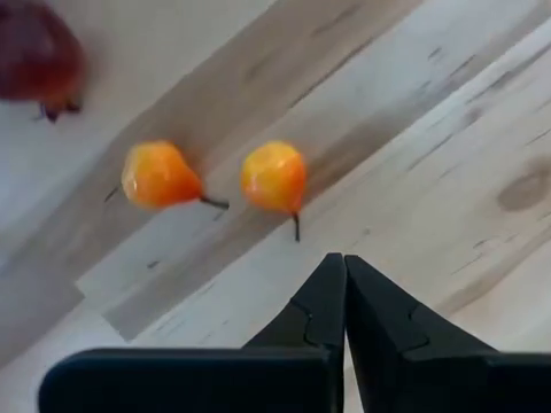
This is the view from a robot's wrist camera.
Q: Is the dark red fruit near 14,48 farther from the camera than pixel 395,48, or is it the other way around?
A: I'd go with pixel 395,48.
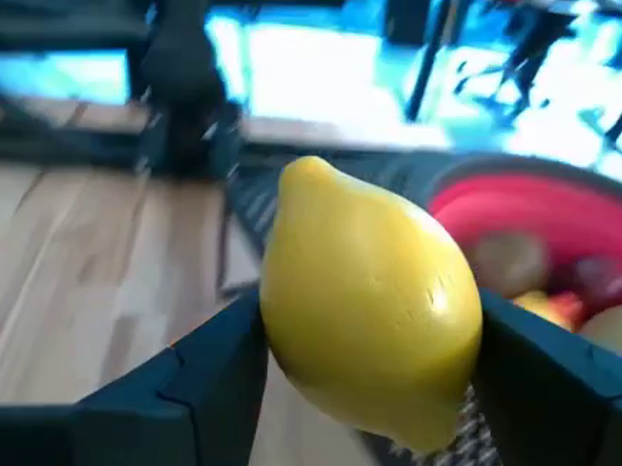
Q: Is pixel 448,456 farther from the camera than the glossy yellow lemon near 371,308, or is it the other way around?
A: I'd go with pixel 448,456.
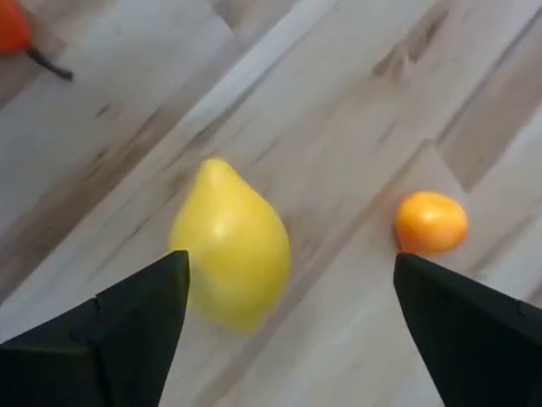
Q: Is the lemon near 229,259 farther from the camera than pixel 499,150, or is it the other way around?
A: I'd go with pixel 499,150.
